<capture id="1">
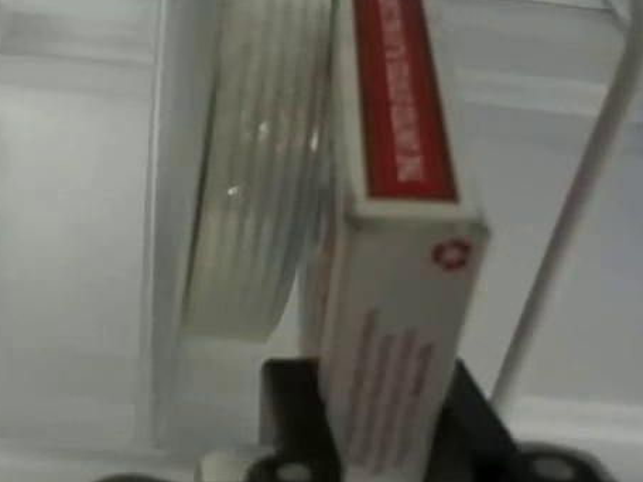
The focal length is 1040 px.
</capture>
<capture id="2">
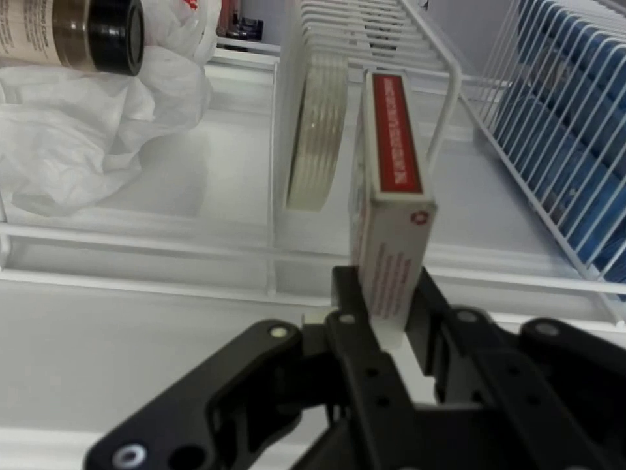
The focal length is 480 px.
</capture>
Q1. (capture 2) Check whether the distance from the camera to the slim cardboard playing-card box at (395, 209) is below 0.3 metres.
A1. Yes.

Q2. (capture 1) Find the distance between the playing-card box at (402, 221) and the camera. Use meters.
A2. 0.133

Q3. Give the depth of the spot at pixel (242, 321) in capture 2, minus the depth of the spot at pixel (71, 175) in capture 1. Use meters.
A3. -0.081

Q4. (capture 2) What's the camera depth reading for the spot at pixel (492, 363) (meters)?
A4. 0.101

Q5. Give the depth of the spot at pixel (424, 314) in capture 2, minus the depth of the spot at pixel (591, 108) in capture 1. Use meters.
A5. -0.279

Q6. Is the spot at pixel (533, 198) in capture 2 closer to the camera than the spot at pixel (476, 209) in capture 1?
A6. No.

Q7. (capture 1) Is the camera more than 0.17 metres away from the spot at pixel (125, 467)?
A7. Yes.

